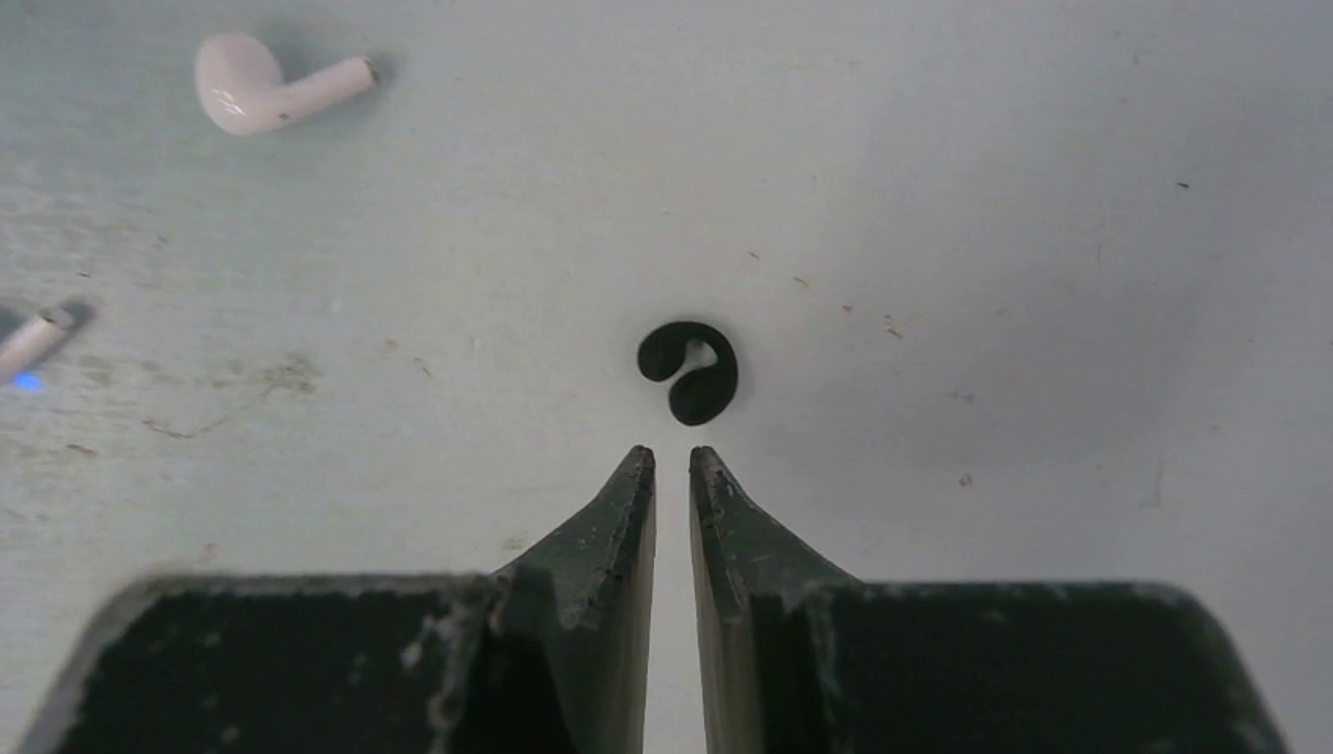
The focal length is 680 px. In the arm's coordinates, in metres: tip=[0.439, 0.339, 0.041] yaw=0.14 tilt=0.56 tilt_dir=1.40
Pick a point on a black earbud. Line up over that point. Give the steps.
Black earbud: pixel (706, 388)
Going straight down, the gripper lands at: (647, 405)
Offset right in the picture ~ 0.015 m
Offset up in the picture ~ 0.005 m
Picture right, in the arm's axes = (cos(yaw), sin(yaw)) = (cos(0.14), sin(0.14)) = (0.990, 0.140)
Picture up, in the arm's axes = (-sin(yaw), cos(yaw)) = (-0.140, 0.990)
Move = offset right * picture right + offset up * picture up = 0.015 * (0.990, 0.140) + 0.005 * (-0.140, 0.990) = (0.014, 0.007) m
New position = tip + move = (0.439, 0.339) + (0.014, 0.007) = (0.453, 0.346) m
Length of the move = sqrt(0.014**2 + 0.007**2) = 0.016 m
Lined up already (within 0.02 m)? 0.016 < 0.02, so yes
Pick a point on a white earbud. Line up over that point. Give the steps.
White earbud: pixel (252, 102)
Going straight down, the gripper lands at: (647, 405)
Offset right in the picture ~ -0.076 m
Offset up in the picture ~ 0.074 m
Picture right, in the arm's axes = (cos(yaw), sin(yaw)) = (cos(0.14), sin(0.14)) = (0.990, 0.140)
Picture up, in the arm's axes = (-sin(yaw), cos(yaw)) = (-0.140, 0.990)
Move = offset right * picture right + offset up * picture up = -0.076 * (0.990, 0.140) + 0.074 * (-0.140, 0.990) = (-0.086, 0.063) m
New position = tip + move = (0.439, 0.339) + (-0.086, 0.063) = (0.353, 0.402) m
Length of the move = sqrt((-0.086)**2 + 0.063**2) = 0.107 m
Lined up already (within 0.02 m)? 0.107 >= 0.02, so no
